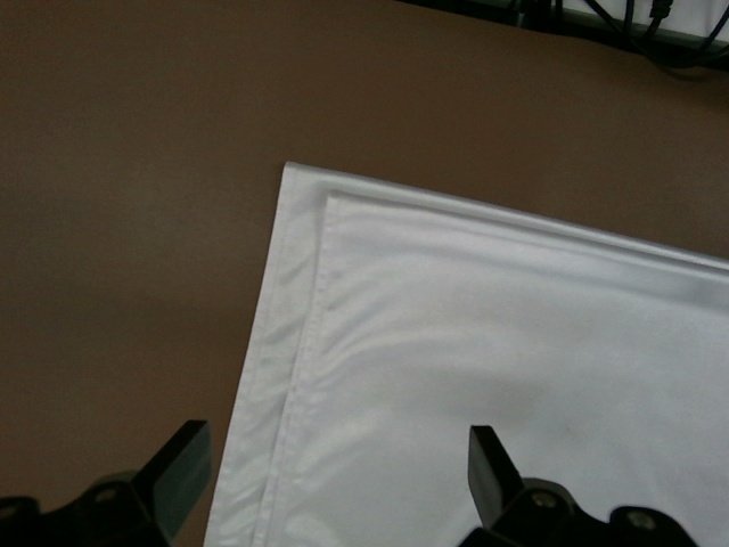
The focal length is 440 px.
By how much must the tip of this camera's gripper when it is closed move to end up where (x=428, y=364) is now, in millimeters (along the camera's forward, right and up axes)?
(214, 62, -11)

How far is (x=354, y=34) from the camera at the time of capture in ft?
1.213

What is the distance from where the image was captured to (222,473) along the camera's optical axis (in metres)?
0.378

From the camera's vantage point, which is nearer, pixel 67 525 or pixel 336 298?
pixel 67 525

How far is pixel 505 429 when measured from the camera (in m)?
0.382

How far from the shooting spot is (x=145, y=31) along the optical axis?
36.6cm

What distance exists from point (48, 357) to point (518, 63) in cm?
47.2

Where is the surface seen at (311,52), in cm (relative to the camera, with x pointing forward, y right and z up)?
(36.9, -4.8, 19.0)

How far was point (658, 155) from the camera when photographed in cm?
37.7

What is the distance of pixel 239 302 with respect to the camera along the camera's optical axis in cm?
37.5

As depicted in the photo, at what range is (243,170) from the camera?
37.1 centimetres

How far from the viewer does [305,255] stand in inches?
14.66

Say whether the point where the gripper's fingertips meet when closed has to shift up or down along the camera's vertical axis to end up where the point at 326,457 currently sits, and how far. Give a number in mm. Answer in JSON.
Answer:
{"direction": "down", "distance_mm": 92}

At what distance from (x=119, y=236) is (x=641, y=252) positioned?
44.8 cm

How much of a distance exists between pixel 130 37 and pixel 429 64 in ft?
0.828

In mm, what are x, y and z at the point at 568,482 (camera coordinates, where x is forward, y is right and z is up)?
(384, 176, -179)

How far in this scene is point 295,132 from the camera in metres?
0.371

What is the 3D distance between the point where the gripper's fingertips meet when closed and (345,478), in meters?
0.242

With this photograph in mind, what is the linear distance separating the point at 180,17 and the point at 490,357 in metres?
0.388

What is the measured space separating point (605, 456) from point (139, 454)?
40.5cm

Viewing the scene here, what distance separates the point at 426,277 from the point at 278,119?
18.3 cm

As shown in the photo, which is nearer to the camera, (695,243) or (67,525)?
(67,525)

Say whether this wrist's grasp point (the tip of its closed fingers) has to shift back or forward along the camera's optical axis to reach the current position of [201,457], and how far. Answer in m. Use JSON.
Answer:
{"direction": "back", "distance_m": 0.020}

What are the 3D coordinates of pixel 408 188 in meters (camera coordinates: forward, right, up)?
(0.371, 0.034, 0.075)

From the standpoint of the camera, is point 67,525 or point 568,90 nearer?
point 67,525
